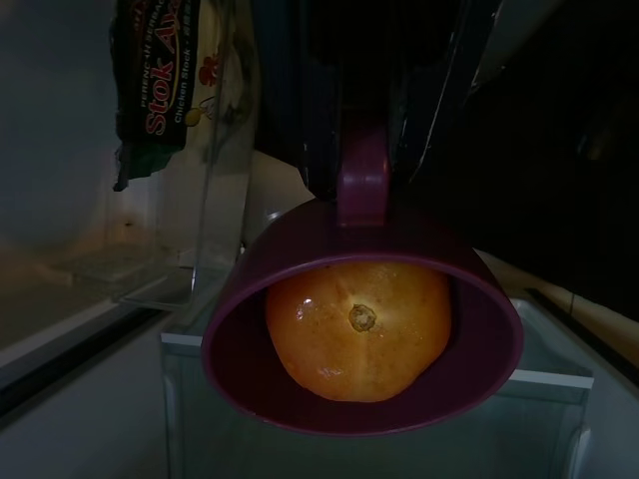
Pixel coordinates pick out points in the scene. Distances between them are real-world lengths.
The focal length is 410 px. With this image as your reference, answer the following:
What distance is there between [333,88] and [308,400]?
109 mm

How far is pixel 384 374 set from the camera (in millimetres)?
119

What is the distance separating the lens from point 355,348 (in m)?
0.115

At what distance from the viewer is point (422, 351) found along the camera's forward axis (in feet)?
0.386

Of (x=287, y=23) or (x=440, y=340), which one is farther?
(x=440, y=340)

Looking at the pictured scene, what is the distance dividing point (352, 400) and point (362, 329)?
2.7 cm

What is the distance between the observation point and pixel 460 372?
13.1cm

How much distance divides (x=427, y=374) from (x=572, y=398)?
367 millimetres

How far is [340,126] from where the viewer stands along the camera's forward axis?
0.251 ft

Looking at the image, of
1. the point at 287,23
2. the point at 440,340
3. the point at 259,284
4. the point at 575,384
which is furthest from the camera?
the point at 575,384

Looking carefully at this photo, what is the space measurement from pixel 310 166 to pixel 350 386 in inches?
2.81

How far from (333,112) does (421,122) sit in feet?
0.052

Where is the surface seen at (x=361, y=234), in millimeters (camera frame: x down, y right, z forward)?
(0, 9, 87)

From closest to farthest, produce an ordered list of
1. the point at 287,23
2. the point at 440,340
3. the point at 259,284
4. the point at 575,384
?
1. the point at 287,23
2. the point at 259,284
3. the point at 440,340
4. the point at 575,384

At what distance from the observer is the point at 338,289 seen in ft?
0.356

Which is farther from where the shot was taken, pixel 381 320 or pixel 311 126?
pixel 381 320

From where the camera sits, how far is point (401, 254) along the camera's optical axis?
8.0 centimetres

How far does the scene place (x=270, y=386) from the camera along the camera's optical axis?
5.39 inches

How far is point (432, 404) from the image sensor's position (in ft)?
0.439

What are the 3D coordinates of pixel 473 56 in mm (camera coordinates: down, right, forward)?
(-28, 24, 64)

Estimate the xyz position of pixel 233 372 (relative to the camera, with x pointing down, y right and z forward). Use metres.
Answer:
(0.044, -0.027, 0.128)

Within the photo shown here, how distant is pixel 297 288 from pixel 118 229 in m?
0.518

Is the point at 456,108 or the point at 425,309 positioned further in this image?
the point at 425,309
